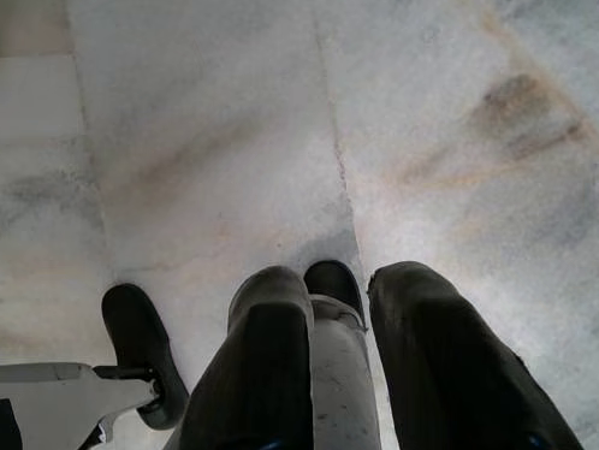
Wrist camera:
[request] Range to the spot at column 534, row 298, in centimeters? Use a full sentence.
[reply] In camera coordinates, the spot at column 534, row 298 has a depth of 60.2 centimeters.
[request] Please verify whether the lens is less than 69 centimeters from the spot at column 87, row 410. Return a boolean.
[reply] True
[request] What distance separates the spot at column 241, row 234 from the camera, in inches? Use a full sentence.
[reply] The camera is separated from the spot at column 241, row 234 by 24.7 inches.
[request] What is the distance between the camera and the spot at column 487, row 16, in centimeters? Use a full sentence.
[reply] The spot at column 487, row 16 sits 60.4 centimeters from the camera.
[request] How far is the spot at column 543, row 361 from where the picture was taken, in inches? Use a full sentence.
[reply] The spot at column 543, row 361 sits 23.7 inches from the camera.
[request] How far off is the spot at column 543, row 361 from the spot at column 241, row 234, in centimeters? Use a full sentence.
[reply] The direct distance between the spot at column 241, row 234 and the spot at column 543, row 361 works out to 40.1 centimeters.
